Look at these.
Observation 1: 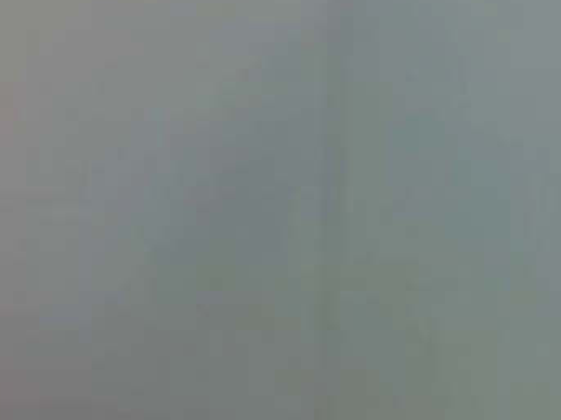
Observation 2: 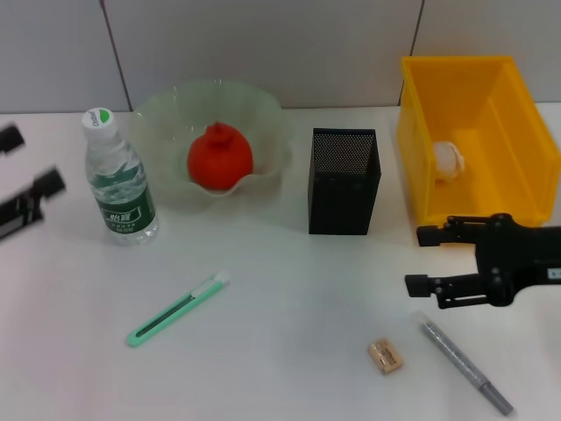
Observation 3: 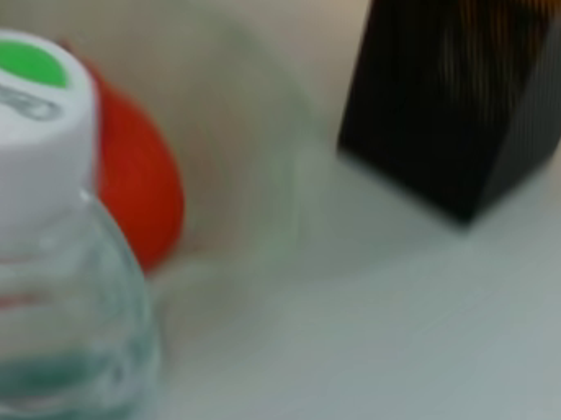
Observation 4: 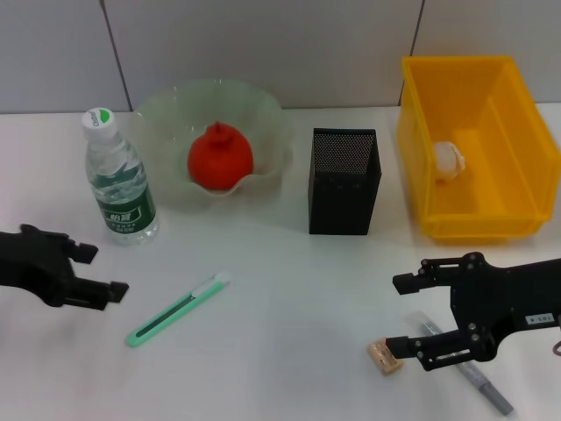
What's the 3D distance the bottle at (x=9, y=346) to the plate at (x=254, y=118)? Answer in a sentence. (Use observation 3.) The distance from the bottle at (x=9, y=346) to the plate at (x=254, y=118) is 8.6 in.
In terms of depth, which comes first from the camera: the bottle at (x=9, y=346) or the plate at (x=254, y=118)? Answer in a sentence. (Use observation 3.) The bottle at (x=9, y=346) and the plate at (x=254, y=118) differ in depth, and the closer of them is the bottle.
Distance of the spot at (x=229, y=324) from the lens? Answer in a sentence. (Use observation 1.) From where the picture was taken, the spot at (x=229, y=324) is about 24.0 in away.
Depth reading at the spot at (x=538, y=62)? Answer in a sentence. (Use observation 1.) The camera's distance to the spot at (x=538, y=62) comes out to 36.7 in.
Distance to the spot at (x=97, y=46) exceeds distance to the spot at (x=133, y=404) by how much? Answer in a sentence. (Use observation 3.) The spot at (x=97, y=46) sits deeper in the scene than the spot at (x=133, y=404), by 8.4 in.
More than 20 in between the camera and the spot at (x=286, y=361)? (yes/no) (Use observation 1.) yes
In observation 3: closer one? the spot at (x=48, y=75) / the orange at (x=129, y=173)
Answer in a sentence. Comparing the spot at (x=48, y=75) with the orange at (x=129, y=173), the nearer to the camera is the spot at (x=48, y=75).
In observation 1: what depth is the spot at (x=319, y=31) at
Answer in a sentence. The estimated depth of the spot at (x=319, y=31) from the camera is 27.1 in.
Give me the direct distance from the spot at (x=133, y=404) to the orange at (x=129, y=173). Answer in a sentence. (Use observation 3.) The distance from the spot at (x=133, y=404) to the orange at (x=129, y=173) is 5.7 in.
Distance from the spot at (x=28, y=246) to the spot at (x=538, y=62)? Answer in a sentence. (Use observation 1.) The straight-line distance between the spot at (x=538, y=62) and the spot at (x=28, y=246) is 23.1 in.
